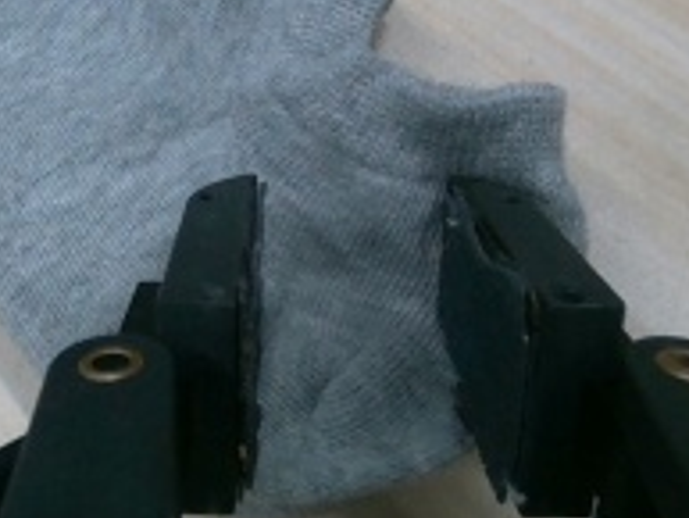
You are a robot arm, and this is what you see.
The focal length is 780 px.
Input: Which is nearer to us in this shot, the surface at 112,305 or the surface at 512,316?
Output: Between the surface at 112,305 and the surface at 512,316, the one closer to the camera is the surface at 512,316.
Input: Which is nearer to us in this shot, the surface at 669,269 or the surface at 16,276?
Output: Between the surface at 669,269 and the surface at 16,276, the one closer to the camera is the surface at 16,276.
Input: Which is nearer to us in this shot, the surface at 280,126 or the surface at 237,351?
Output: Between the surface at 280,126 and the surface at 237,351, the one closer to the camera is the surface at 237,351.
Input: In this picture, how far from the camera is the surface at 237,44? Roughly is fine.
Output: The distance from the camera to the surface at 237,44 is 11 centimetres.
